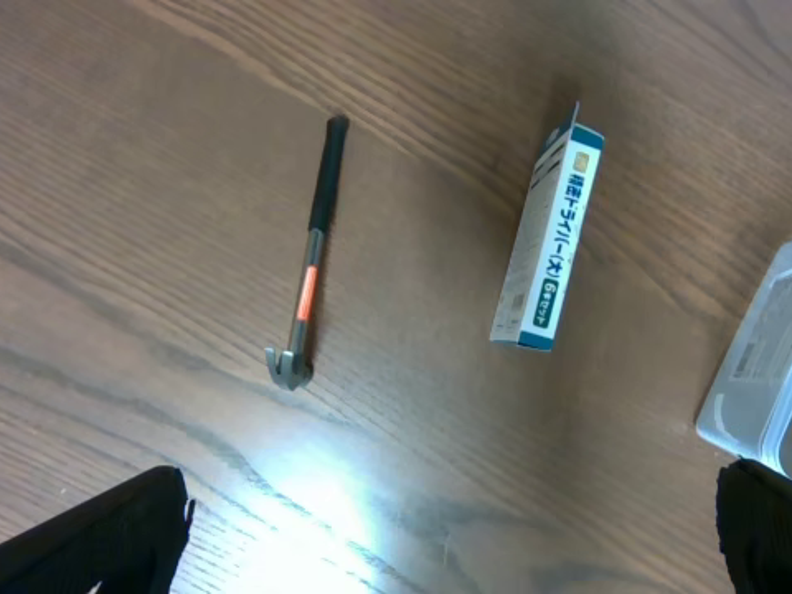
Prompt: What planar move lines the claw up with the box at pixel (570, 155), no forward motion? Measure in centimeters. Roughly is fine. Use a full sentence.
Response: The horizontal and vertical correction to target the box at pixel (570, 155) is 7 centimetres right and 1 centimetre up.

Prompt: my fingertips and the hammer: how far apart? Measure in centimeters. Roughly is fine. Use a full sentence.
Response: The gap from the gripper tips to the hammer is around 24 centimetres.

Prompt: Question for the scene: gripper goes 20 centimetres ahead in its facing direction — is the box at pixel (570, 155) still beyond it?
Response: yes

